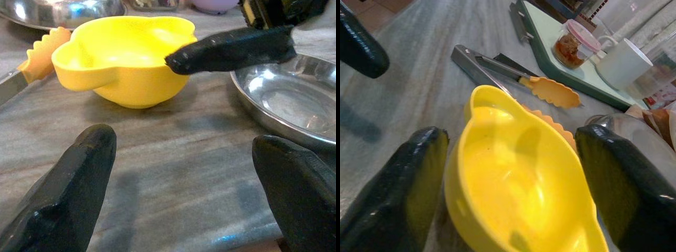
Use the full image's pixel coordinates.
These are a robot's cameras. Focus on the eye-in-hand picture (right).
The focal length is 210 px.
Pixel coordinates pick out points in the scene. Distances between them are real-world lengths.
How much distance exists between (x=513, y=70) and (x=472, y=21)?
0.135 metres

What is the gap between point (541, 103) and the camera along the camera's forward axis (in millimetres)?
294

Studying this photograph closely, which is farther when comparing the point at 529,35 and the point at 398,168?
the point at 529,35

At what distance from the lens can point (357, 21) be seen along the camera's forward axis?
11.3 cm

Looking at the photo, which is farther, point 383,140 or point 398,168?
point 383,140

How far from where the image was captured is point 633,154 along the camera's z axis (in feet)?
0.220

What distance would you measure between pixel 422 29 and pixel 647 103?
51.3 centimetres

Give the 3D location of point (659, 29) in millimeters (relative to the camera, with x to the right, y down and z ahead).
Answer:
(569, -356, 808)

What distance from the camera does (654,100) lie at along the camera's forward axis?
0.539 metres

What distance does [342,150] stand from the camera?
136 mm

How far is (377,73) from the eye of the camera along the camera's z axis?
11.6 centimetres

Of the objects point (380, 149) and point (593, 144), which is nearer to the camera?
point (593, 144)

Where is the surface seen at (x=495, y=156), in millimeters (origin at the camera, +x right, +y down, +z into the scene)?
(-12, 28, 180)

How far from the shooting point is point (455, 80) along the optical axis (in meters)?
0.232

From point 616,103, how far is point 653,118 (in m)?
0.106

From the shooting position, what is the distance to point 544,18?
500 mm

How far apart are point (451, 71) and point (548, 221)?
0.179 meters

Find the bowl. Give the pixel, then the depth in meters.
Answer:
(513, 194), 0.173 meters
